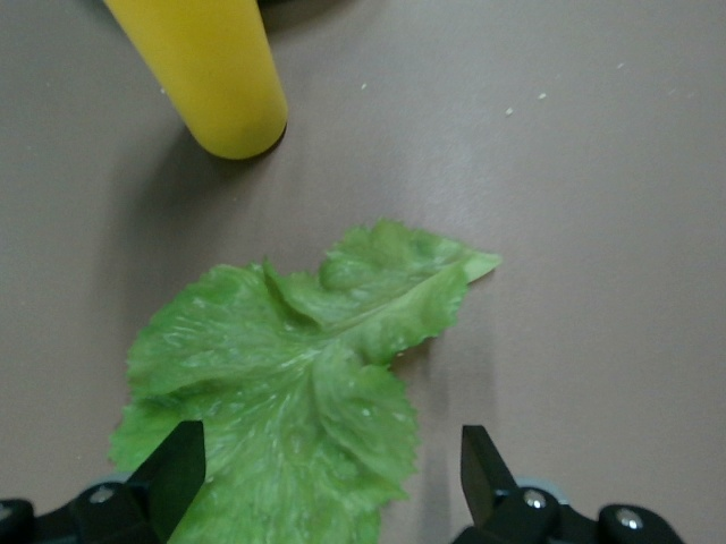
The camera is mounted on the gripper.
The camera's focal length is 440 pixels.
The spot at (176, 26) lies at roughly 135 millimeters from the camera.
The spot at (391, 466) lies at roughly 155 millimeters from the camera.
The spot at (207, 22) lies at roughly 139 millimeters from the camera.
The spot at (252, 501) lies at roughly 158 millimeters from the camera.
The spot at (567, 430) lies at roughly 176 millimeters from the camera.
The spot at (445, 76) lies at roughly 223 millimeters from the camera.
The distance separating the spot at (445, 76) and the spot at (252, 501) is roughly 211 millimeters.
